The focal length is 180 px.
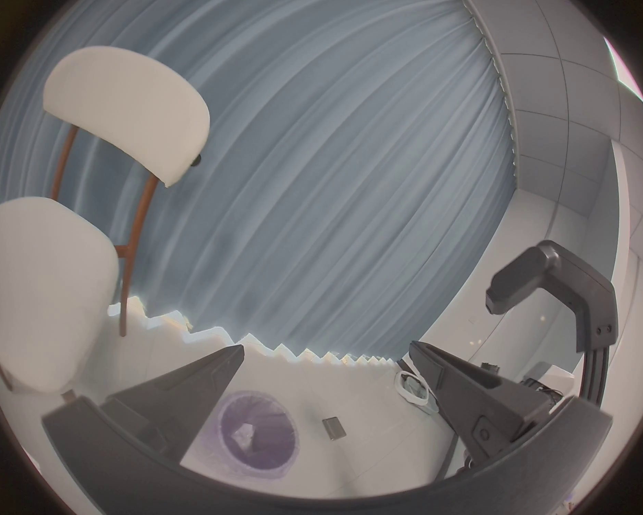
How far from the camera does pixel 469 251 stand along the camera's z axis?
1.399 meters

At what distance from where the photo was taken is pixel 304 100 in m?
0.484

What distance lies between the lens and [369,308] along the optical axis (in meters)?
1.091

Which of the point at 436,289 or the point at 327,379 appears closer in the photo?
the point at 327,379

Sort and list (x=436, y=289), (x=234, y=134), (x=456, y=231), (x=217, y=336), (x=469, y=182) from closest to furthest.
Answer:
(x=234, y=134), (x=217, y=336), (x=469, y=182), (x=456, y=231), (x=436, y=289)

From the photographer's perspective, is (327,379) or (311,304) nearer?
(311,304)

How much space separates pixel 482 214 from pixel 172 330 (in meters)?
2.292

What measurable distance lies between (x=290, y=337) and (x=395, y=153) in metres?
1.120

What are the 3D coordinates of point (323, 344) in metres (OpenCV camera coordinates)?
(0.013, 0.573, 1.112)

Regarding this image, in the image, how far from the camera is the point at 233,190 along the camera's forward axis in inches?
21.68

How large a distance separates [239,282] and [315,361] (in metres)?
0.785

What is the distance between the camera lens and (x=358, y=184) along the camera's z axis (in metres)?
0.653

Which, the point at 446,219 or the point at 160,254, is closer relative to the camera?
the point at 160,254

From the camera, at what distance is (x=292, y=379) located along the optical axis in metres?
0.843

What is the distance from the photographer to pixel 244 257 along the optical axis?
0.627m

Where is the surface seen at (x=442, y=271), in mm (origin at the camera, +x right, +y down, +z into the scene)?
(1004, 118, 1303)

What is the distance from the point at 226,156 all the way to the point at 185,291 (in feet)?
1.882

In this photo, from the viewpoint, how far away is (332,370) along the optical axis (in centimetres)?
112.7

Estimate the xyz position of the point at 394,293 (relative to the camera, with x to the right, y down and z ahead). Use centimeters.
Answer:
(48.7, 23.7, 112.6)

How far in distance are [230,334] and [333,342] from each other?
65.5cm

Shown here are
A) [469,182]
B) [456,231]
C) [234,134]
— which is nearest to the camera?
[234,134]

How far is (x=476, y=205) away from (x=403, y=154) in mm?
948

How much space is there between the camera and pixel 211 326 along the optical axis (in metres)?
0.733
